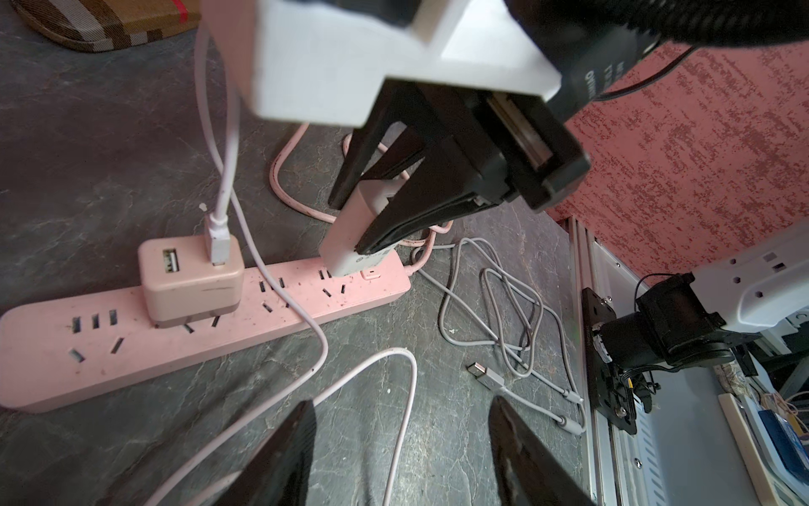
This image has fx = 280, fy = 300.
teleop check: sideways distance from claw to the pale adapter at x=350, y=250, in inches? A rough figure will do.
That's 1 inch left.
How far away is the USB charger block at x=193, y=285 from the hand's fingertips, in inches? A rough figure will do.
I'd put it at 4 inches.
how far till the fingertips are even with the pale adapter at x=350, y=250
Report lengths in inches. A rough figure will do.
3 inches in the pointing direction.
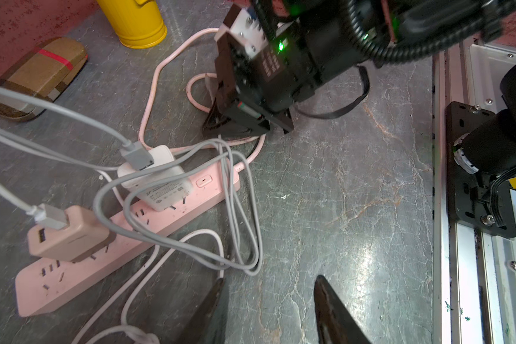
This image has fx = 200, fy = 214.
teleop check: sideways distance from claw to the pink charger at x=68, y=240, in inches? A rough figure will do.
That's 7 inches left.
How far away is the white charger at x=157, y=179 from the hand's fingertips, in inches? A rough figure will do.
I'd put it at 6 inches.
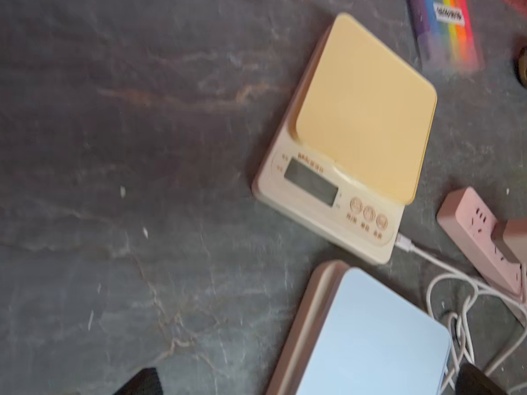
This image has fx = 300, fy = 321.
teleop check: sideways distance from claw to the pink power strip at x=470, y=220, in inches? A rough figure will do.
That's 7 inches right.
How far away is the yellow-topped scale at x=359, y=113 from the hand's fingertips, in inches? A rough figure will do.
I'd put it at 8 inches.
